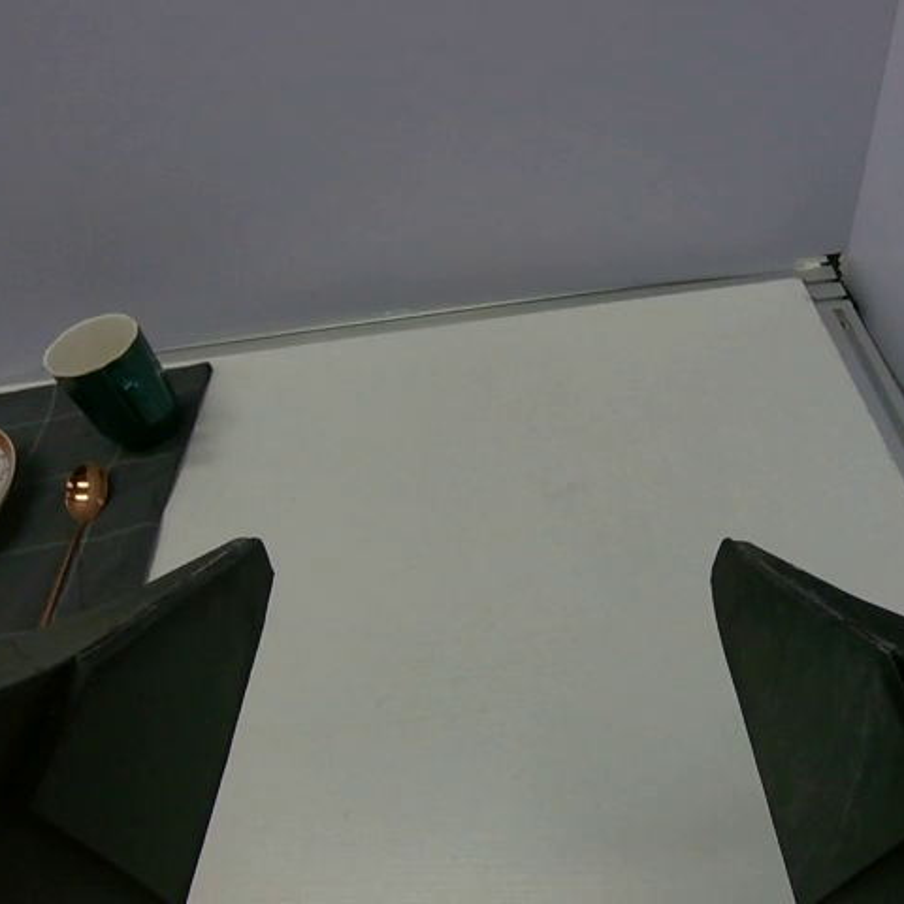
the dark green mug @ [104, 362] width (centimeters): 7.6
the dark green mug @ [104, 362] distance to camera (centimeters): 63.0
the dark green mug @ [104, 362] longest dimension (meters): 0.126
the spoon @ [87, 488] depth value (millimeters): 662
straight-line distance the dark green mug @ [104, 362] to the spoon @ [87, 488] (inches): 4.7
